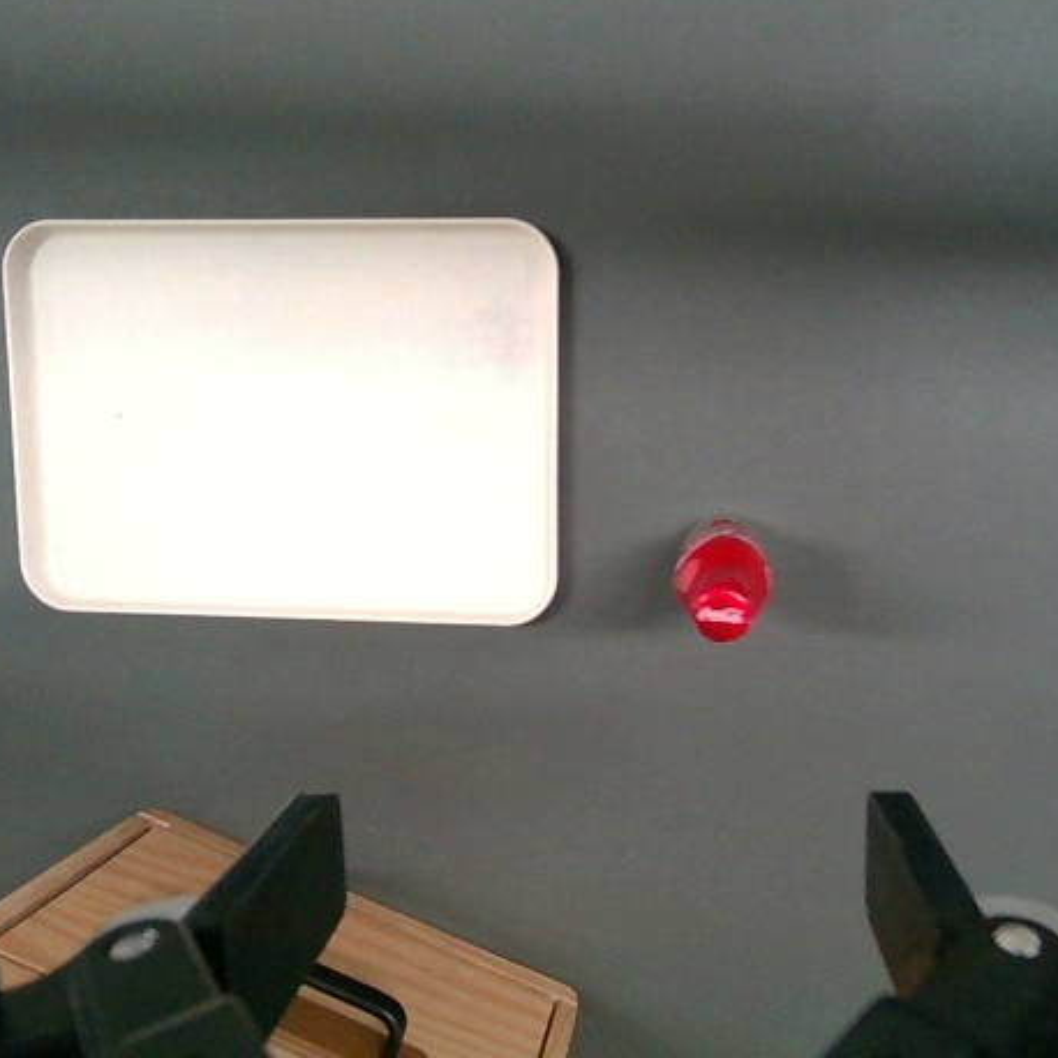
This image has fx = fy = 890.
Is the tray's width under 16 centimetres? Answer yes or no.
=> no
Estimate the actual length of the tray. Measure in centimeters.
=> 37.9 centimetres, roughly.
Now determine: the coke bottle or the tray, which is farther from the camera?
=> The tray sits farther back.
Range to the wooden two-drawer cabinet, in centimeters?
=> 59.3 centimetres, roughly.
